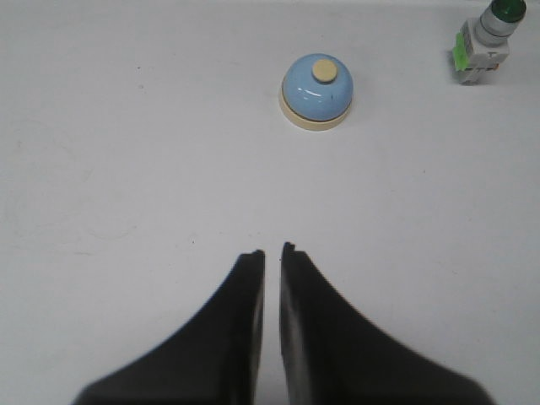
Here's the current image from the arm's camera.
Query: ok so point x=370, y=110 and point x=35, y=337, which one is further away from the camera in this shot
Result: Point x=370, y=110
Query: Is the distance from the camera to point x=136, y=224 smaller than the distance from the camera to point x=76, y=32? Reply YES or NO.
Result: YES
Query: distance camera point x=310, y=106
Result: 33.6 cm
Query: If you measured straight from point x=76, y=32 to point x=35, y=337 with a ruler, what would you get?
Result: 25.8 cm
